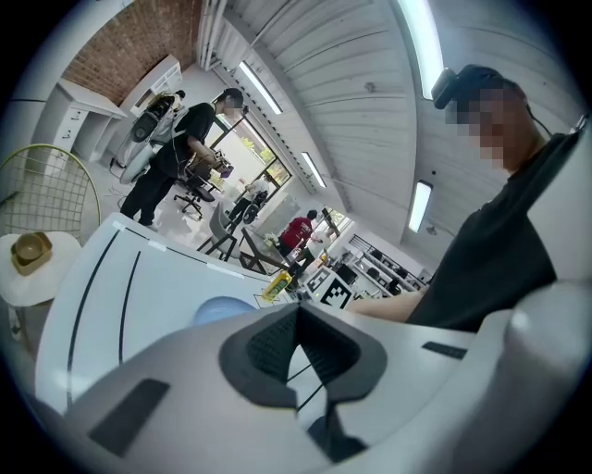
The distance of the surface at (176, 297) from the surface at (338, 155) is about 326.3 cm.
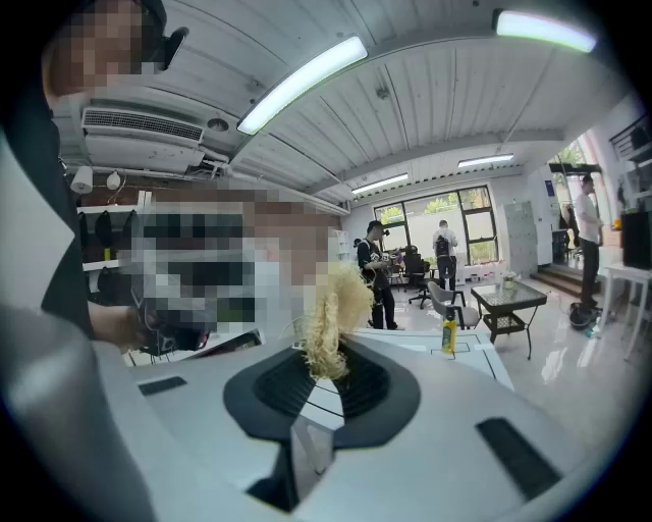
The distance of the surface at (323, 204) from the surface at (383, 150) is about 176.4 cm.
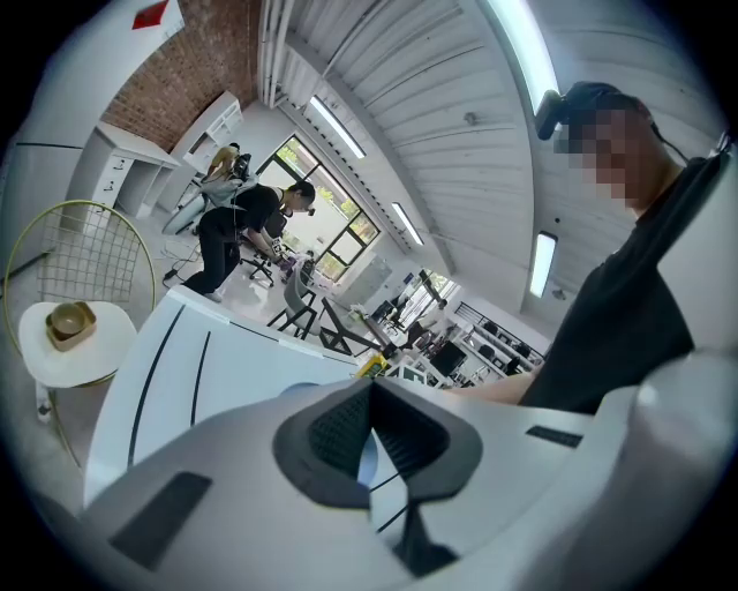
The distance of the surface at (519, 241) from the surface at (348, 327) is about 246.2 cm.
